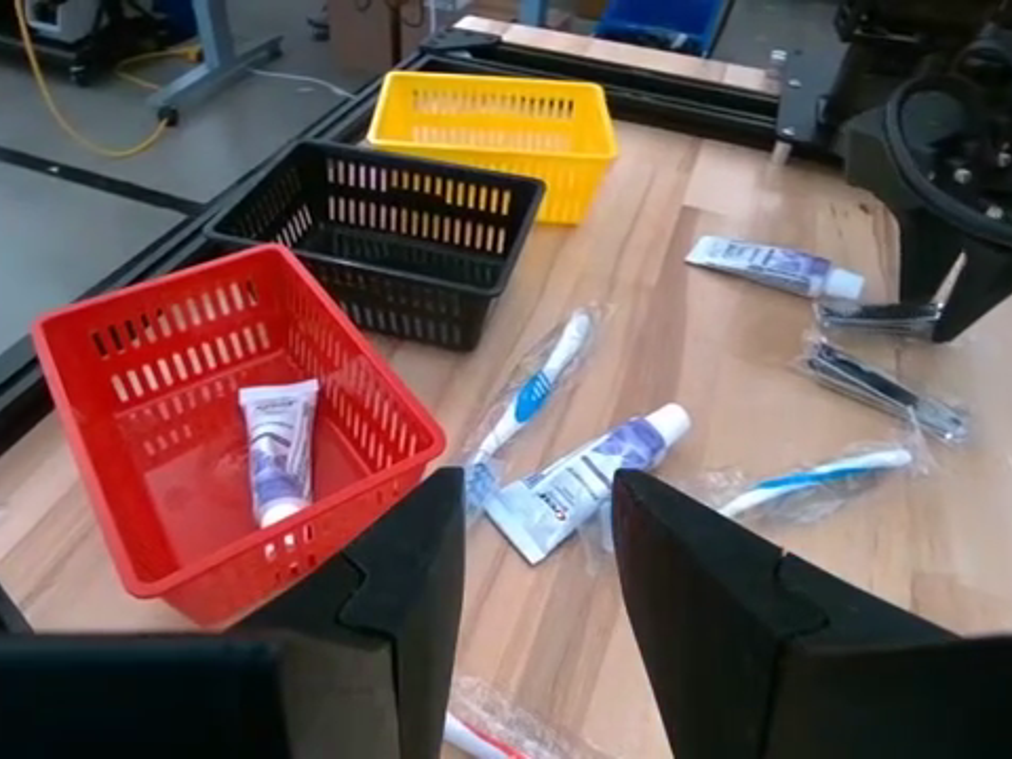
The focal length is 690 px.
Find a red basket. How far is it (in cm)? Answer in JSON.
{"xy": [152, 351], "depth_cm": 30.9}
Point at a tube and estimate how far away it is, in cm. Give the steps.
Location: (785, 270)
Endpoints: (696, 243), (860, 290)
Apparent size = sqrt((860 - 696)**2 + (290 - 243)**2) = 171 px
Actual size ~ 10.0 cm
Depth = focal length * actual size / apparent size = 690 * 10.0 / 171 = 40.4 cm
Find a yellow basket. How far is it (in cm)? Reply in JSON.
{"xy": [528, 127], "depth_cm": 50.3}
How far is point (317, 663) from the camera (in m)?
0.044
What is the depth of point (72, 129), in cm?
227.7
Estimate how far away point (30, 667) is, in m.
0.035
